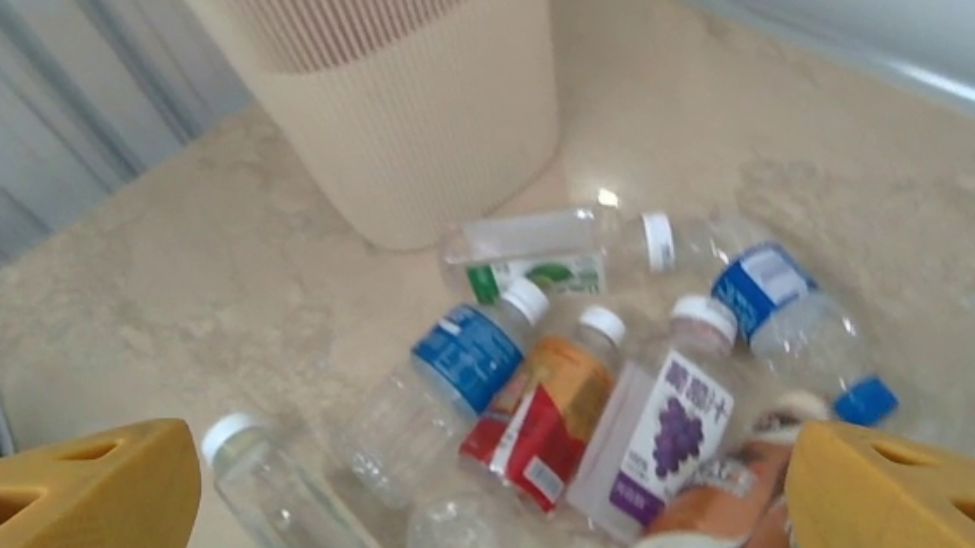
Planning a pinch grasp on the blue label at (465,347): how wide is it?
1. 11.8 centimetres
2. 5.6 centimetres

2

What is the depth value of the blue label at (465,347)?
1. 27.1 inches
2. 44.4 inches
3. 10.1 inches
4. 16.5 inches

4

